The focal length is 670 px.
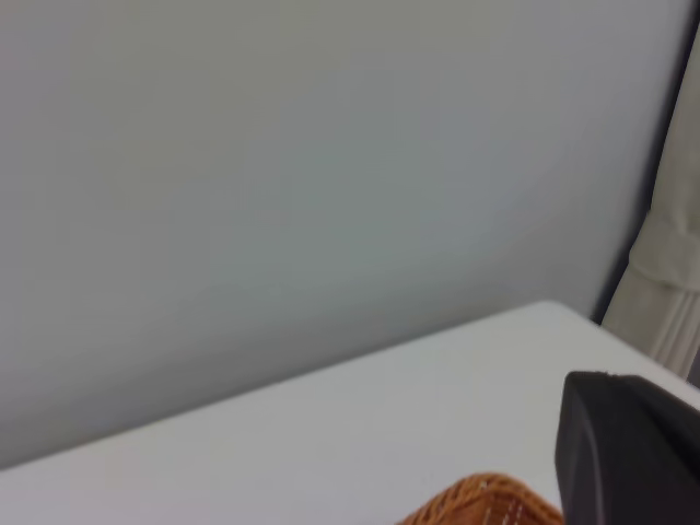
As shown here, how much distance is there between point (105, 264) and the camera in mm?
631

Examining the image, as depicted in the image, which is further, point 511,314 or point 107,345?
point 511,314

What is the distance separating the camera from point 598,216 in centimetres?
108.1

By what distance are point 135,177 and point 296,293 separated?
255 mm

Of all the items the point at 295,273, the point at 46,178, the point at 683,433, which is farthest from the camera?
the point at 295,273

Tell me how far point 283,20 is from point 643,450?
0.57 metres

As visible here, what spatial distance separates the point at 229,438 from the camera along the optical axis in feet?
2.31

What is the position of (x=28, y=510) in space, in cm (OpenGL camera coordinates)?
(-29.1, -21.3, -59.9)

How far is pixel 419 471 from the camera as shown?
2.287 ft

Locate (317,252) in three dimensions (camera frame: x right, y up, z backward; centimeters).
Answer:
(-4.6, 2.1, -77.2)

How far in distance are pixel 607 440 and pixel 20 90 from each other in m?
0.53

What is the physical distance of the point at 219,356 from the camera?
2.554ft

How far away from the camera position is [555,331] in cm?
96.6

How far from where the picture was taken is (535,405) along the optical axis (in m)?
0.82

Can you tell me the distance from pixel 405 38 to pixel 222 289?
1.061ft

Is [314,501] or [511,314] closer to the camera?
[314,501]

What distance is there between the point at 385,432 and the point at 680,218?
0.71 m

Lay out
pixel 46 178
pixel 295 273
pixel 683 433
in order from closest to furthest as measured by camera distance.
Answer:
pixel 683 433 < pixel 46 178 < pixel 295 273

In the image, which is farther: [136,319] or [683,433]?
[136,319]

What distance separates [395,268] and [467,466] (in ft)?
0.89

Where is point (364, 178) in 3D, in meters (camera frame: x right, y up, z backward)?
(0.009, 0.103, -0.752)

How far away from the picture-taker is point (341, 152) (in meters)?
0.71

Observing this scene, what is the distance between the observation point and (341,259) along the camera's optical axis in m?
0.80
